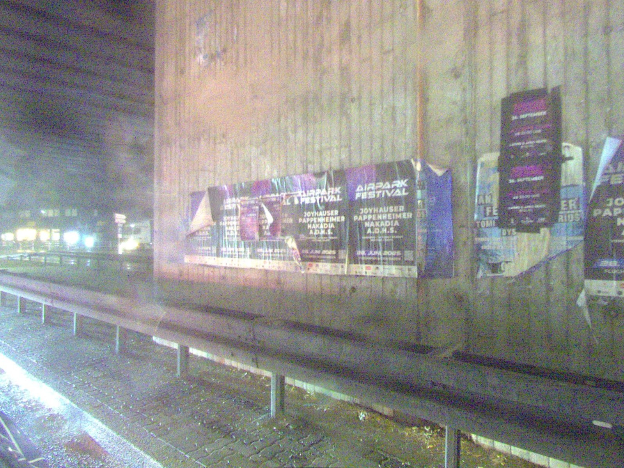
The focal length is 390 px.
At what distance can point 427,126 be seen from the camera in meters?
2.75

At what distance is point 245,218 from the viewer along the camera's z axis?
3.94 metres

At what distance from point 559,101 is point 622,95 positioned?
0.92ft

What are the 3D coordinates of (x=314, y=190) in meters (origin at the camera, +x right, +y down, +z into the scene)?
(0.02, -0.36, 3.34)

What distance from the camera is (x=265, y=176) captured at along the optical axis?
12.3 feet

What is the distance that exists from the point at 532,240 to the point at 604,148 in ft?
1.96

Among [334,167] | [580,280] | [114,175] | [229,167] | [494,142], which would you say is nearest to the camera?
[580,280]

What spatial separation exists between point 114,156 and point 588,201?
18.4m

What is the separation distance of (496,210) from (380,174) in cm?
87

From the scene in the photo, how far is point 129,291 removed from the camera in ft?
33.7

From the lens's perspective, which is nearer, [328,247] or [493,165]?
[493,165]

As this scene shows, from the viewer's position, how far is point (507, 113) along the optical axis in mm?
2392

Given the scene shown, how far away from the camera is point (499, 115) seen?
2.44m

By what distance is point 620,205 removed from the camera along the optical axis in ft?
6.69

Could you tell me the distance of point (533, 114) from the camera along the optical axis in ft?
7.57

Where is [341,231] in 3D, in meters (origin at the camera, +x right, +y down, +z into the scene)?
(0.24, -0.02, 3.18)

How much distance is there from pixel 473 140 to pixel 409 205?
59 centimetres

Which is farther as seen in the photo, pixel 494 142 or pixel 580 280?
pixel 494 142

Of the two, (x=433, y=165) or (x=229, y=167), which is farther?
(x=229, y=167)

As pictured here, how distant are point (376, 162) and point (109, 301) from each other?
7606mm

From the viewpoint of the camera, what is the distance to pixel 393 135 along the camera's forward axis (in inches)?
114

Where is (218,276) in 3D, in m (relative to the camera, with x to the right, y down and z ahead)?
(-1.01, 0.45, 4.17)

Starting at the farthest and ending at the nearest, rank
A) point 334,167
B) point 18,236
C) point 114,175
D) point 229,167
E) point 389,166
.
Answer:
point 18,236 → point 114,175 → point 229,167 → point 334,167 → point 389,166
